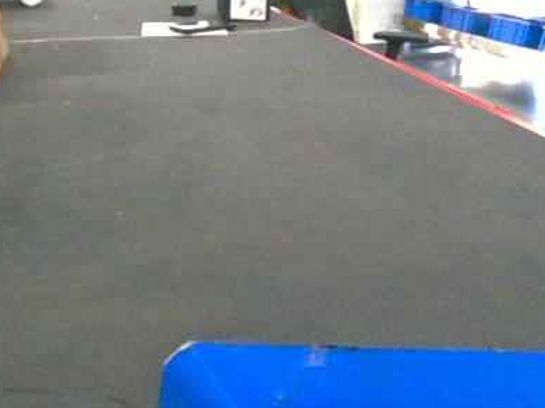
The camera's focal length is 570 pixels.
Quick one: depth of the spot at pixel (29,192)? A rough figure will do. About 65cm.
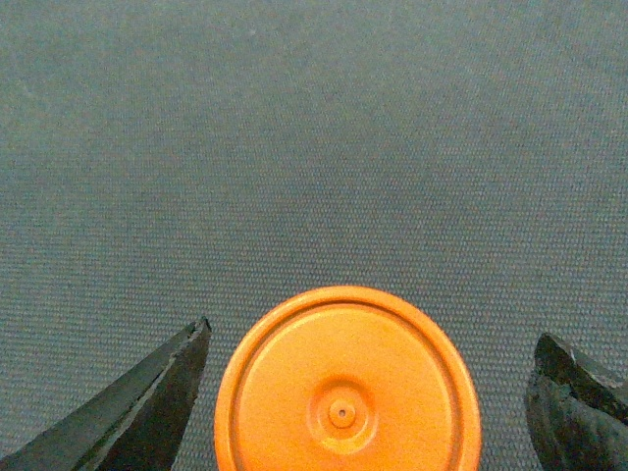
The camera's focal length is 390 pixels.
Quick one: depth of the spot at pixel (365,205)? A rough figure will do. About 18cm.
